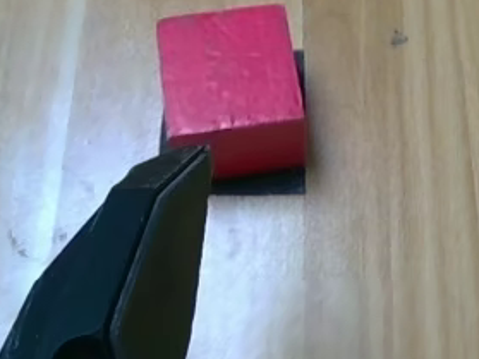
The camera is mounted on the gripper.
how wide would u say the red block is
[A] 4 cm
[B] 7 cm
A
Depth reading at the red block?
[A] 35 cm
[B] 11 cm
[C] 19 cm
C
